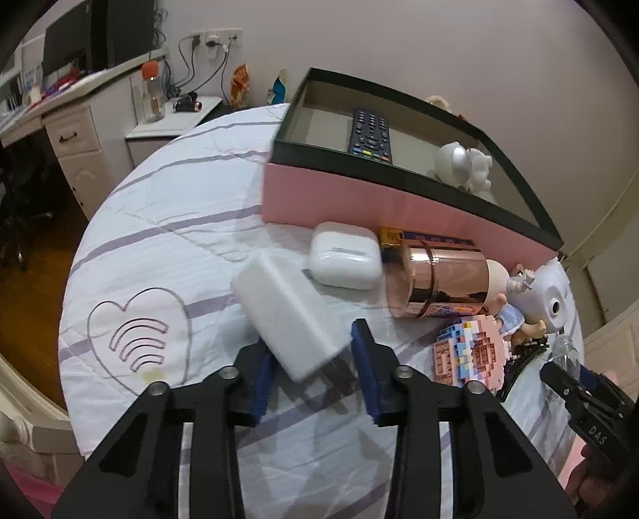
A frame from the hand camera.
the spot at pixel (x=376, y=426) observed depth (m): 0.098
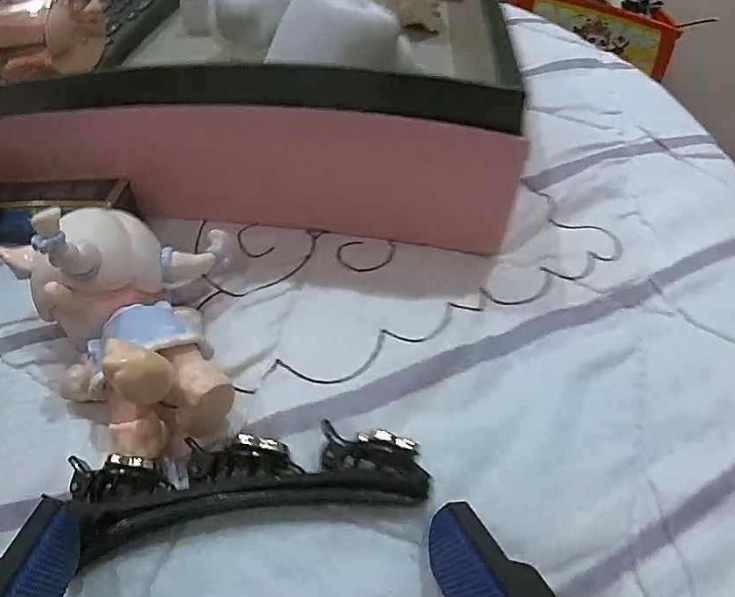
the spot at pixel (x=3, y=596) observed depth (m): 0.062
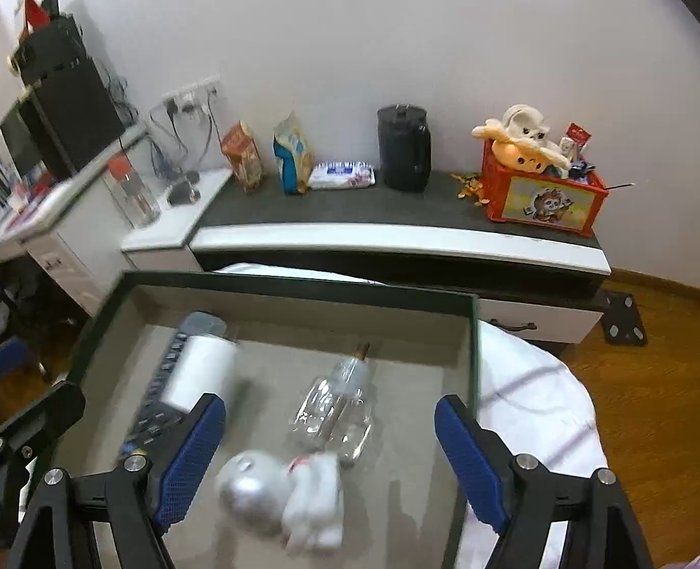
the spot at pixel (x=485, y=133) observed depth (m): 0.632
